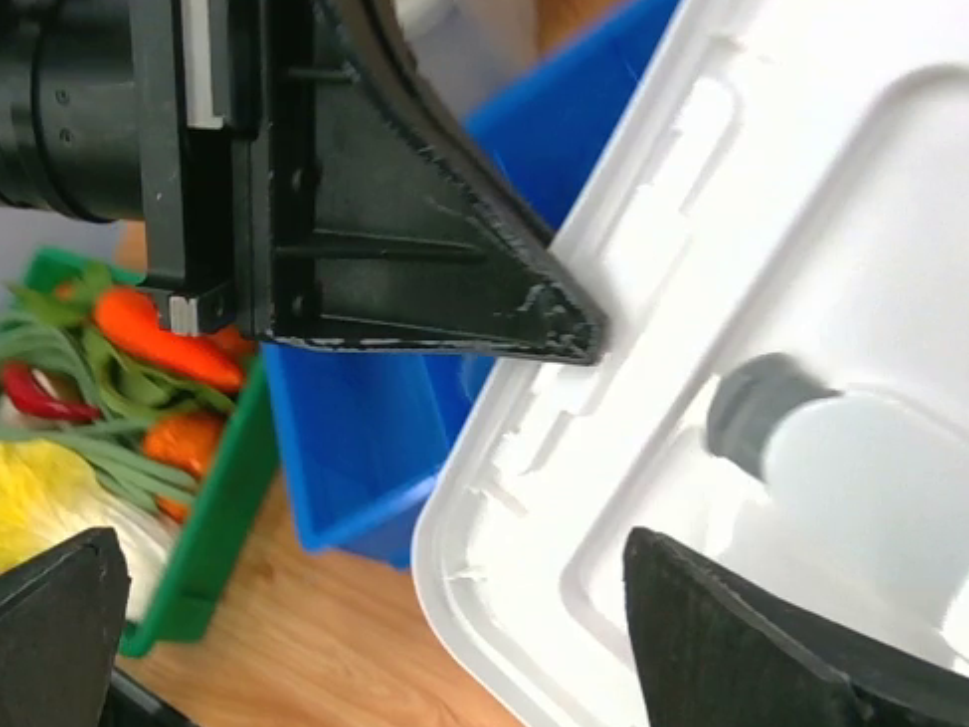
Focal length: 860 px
Is the lid at (894, 251) positioned left of the gripper?
Nope
Answer farther or closer: relative to the camera, which way must the blue plastic divided tray at (373, 411) move to reach the lid at (894, 251)?
closer
In the camera view, which way is the lid at (894, 251) from the blue plastic divided tray at (373, 411): left or right?
right
